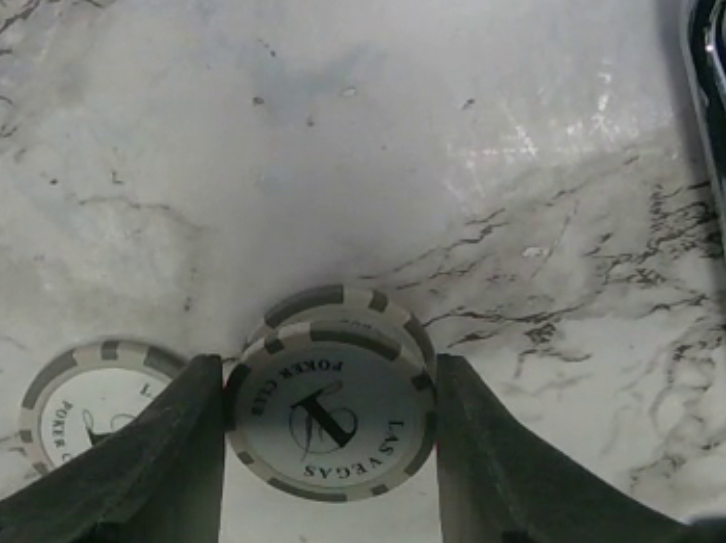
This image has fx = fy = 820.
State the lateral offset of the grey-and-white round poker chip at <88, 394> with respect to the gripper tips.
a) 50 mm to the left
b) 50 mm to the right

a) 50 mm to the left

